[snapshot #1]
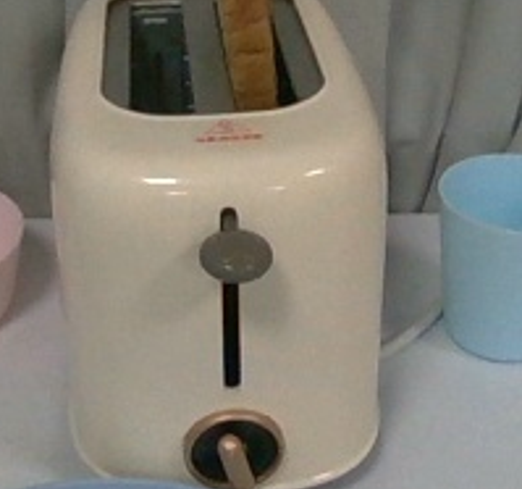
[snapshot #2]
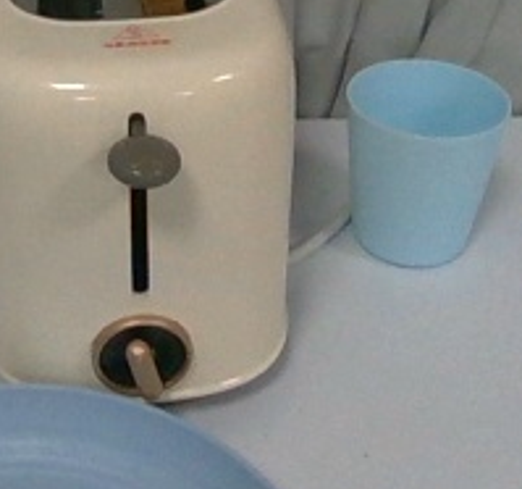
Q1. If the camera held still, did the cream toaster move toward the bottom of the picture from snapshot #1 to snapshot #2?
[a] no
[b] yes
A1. a

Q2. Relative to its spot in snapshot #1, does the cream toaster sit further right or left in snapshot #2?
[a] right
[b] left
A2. b

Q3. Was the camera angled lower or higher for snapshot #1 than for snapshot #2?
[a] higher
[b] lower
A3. a

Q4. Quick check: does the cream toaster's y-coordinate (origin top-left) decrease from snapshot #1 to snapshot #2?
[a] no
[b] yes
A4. b

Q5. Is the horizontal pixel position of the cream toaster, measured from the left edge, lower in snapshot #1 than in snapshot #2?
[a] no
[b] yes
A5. a

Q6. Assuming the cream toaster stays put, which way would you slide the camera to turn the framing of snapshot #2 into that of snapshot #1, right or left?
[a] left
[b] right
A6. a

